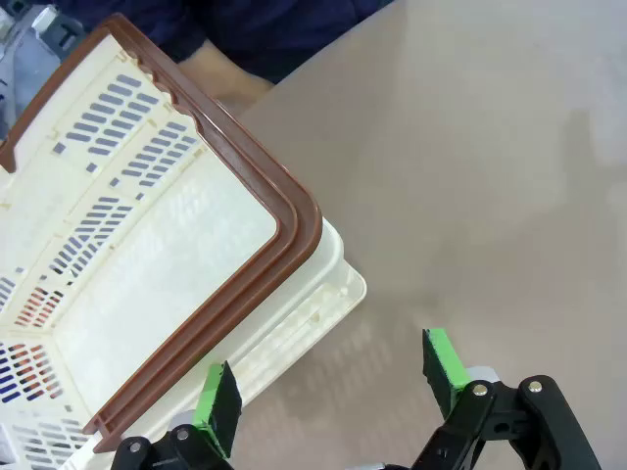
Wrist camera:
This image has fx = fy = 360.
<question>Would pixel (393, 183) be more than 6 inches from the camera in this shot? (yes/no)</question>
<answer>Yes.</answer>
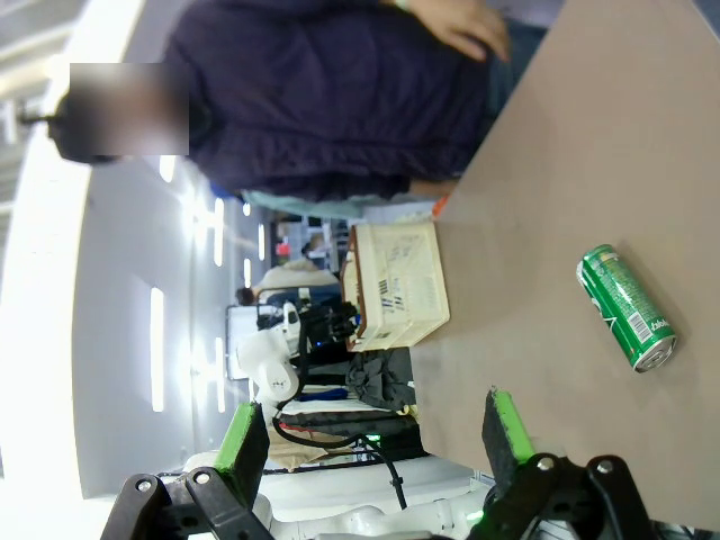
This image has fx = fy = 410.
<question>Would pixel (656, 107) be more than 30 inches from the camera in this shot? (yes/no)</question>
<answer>No.</answer>
